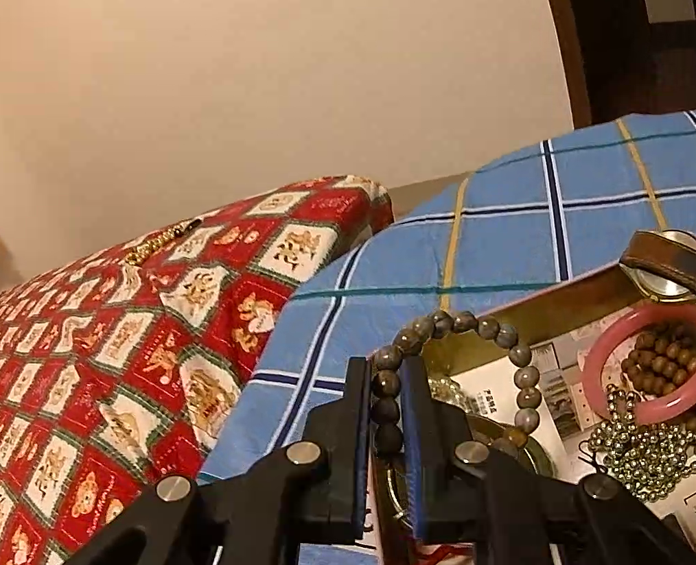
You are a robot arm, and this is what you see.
Between the brown leather watch at [669, 266] and the red patterned cover at [68, 372], the distance is 56.2 centimetres.
Between the spot at pixel [52, 182] and the spot at pixel [344, 487], the distance is 231.5 centimetres.
Between the spot at pixel [512, 311] and the spot at pixel [138, 42], the distance is 157.2 centimetres.
Between the spot at pixel [90, 147] and the spot at pixel [114, 281], the distance is 137.3 centimetres.
As far as I can tell, the brown leather watch at [669, 266] is 12.3 centimetres from the camera.
